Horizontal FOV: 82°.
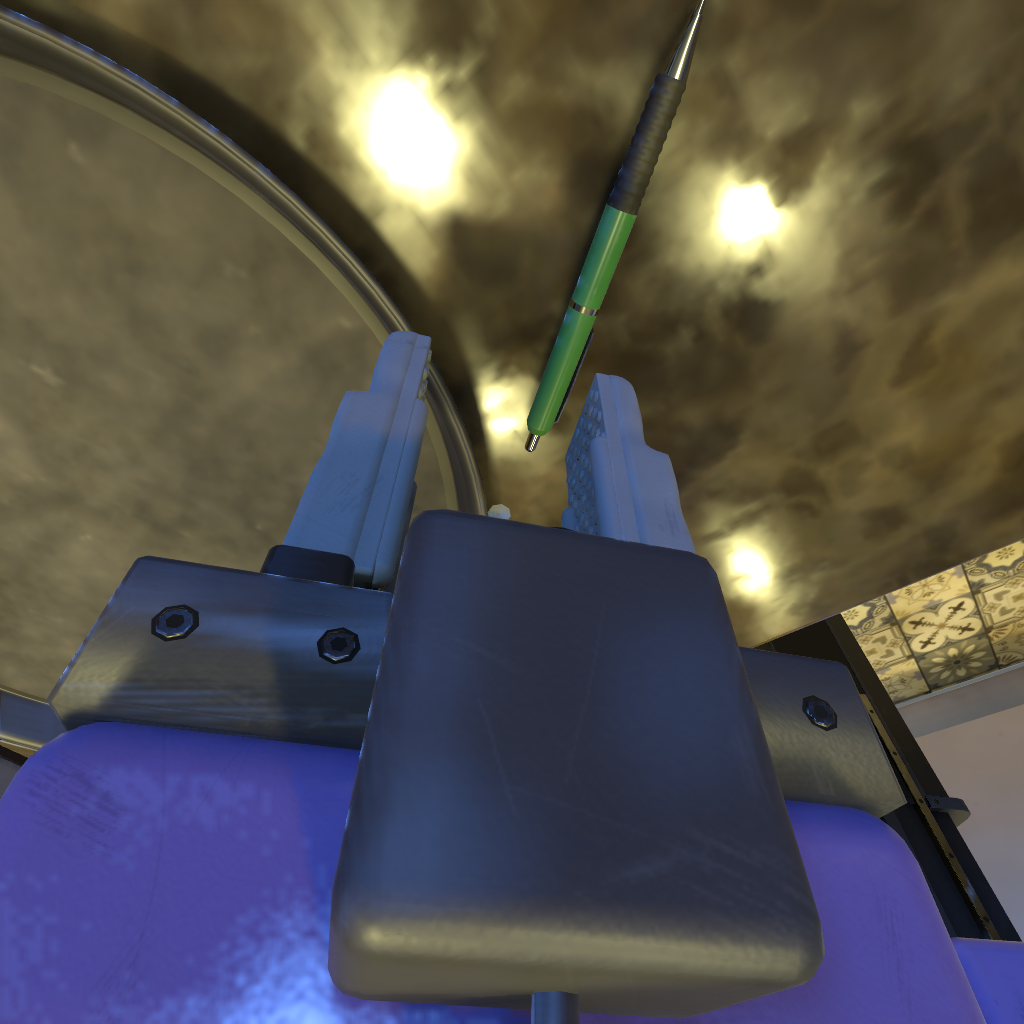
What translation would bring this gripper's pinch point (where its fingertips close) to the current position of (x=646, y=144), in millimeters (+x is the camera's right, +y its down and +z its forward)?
(40, -75, 12)

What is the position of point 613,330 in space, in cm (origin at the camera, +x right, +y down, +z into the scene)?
(3.6, -6.4, 21.0)

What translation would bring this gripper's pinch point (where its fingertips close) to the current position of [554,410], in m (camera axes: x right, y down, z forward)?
(0.018, -0.008, 0.063)

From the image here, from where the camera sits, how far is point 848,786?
7.0 cm

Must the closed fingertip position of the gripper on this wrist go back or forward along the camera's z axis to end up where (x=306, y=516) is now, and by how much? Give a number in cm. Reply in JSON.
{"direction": "back", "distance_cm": 6.2}

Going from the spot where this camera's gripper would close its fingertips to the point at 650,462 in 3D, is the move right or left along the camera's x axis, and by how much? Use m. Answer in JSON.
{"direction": "right", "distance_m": 0.031}

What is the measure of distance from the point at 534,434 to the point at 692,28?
0.126 meters

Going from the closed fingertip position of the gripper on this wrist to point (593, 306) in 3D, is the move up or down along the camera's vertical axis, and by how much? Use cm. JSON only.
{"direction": "up", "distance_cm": 3.8}

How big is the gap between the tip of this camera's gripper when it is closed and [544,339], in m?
0.066

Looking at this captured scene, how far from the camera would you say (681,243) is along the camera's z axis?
0.631 feet

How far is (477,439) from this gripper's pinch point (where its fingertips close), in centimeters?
8.2

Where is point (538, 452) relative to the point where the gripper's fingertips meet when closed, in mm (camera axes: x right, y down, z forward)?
(13, 5, 85)

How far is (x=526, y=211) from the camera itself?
0.613 feet

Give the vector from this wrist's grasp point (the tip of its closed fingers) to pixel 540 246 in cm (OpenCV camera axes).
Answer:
(1.1, -5.7, 3.7)

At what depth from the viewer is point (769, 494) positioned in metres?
0.252

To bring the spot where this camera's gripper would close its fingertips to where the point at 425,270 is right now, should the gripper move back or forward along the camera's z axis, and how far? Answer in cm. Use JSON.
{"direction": "forward", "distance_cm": 4.2}

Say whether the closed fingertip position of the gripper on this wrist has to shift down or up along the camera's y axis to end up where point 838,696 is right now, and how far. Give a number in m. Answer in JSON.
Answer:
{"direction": "down", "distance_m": 0.054}

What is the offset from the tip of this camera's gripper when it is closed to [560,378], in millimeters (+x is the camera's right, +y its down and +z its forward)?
(19, -18, 55)
